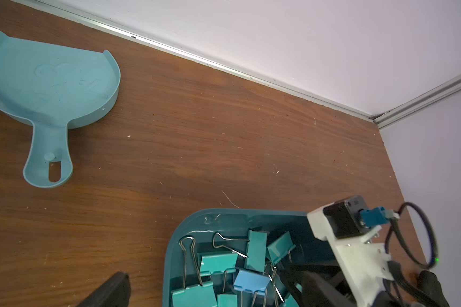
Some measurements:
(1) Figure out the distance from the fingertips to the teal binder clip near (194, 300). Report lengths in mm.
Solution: 149
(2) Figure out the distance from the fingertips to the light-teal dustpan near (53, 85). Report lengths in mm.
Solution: 291
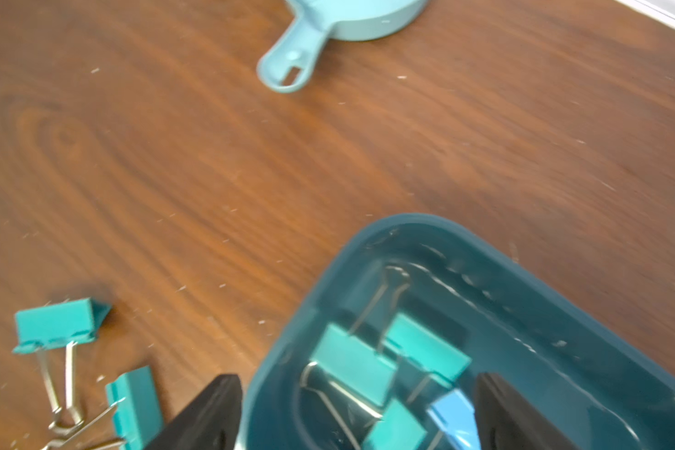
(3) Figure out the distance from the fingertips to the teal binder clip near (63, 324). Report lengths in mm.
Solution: 230
